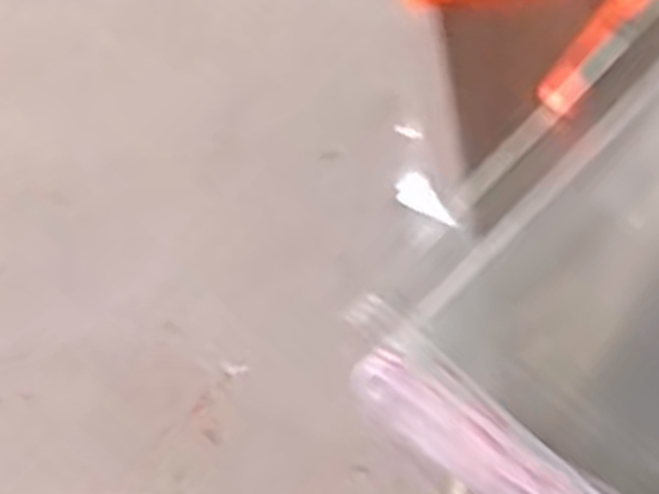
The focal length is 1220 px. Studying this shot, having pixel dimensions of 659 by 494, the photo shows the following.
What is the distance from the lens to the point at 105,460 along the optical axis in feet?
4.41

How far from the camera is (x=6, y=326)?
4.793 ft

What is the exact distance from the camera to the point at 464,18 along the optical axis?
0.70 metres

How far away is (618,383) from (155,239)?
3.436ft

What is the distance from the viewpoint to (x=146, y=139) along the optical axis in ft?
5.34

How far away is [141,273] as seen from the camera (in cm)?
149.5

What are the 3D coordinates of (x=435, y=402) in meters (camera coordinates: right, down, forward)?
(0.044, 0.064, 0.513)

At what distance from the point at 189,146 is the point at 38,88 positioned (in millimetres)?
261

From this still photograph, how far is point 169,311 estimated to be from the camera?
1.47 meters

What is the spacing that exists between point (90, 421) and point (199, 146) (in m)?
0.40

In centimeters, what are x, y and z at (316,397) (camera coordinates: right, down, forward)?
(-1.2, 16.2, 136.2)

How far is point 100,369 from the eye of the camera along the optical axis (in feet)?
4.65

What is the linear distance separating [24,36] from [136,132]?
288 mm

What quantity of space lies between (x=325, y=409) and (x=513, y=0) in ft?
2.37

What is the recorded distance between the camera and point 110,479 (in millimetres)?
1326

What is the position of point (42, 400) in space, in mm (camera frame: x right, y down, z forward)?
(-305, 163, 1397)

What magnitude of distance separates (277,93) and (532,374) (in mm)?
1184

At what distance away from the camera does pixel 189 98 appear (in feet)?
5.48
